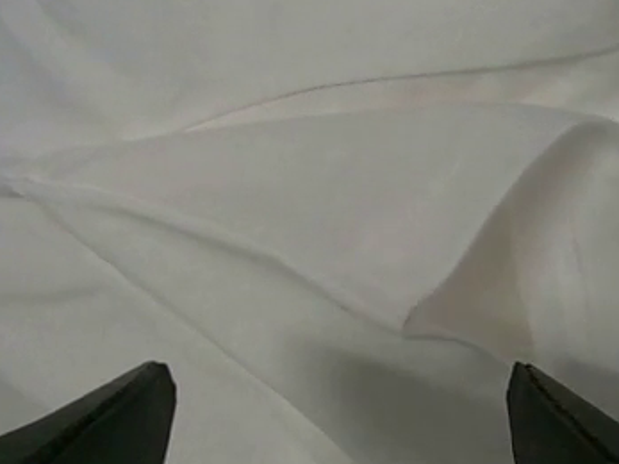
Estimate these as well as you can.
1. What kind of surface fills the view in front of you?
Creased, folded fabric
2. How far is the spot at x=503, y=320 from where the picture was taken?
Its depth is about 18.1 cm.
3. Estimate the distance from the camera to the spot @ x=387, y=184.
Roughly 19.5 cm from the viewpoint.
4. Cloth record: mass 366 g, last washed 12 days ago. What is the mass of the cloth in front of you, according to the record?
366 g
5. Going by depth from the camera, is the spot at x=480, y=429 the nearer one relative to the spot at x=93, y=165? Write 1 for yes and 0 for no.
1
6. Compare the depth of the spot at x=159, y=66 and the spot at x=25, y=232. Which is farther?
The spot at x=25, y=232 is deeper.
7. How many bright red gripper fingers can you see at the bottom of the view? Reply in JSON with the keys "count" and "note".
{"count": 2, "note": "The gripper fingers are black, not bright red."}
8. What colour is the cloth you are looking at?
The cloth is a pale white or off-white.
